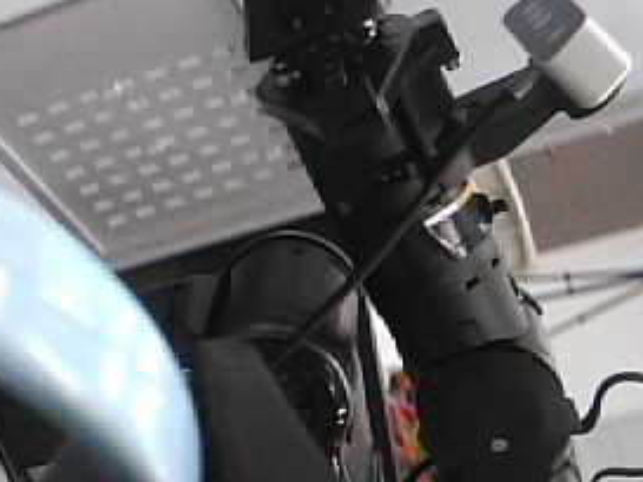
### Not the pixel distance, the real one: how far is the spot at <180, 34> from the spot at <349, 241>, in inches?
~18.0 inches

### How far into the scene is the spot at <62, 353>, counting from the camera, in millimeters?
~82 millimeters

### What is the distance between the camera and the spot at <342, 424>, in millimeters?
~461 millimeters

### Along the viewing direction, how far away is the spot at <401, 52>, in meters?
~0.426 meters

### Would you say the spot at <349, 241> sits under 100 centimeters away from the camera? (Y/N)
Y

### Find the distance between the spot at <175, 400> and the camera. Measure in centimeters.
~9.1 centimeters

